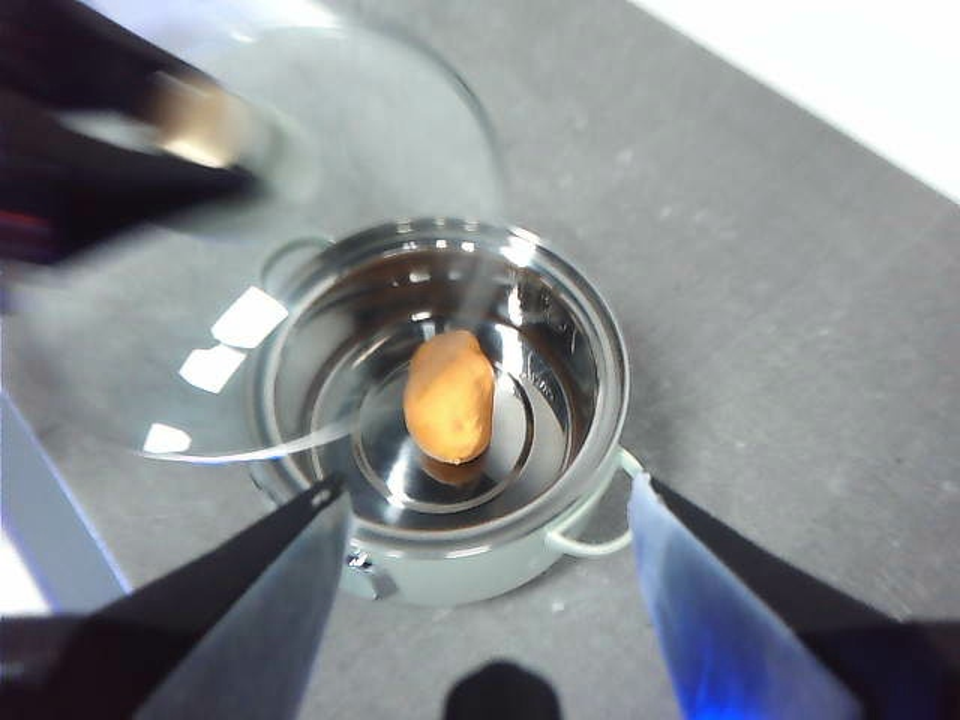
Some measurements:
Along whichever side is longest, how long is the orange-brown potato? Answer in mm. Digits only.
88
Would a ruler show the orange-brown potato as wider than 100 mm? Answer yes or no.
No
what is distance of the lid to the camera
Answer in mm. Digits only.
708
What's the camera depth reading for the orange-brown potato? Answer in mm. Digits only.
440
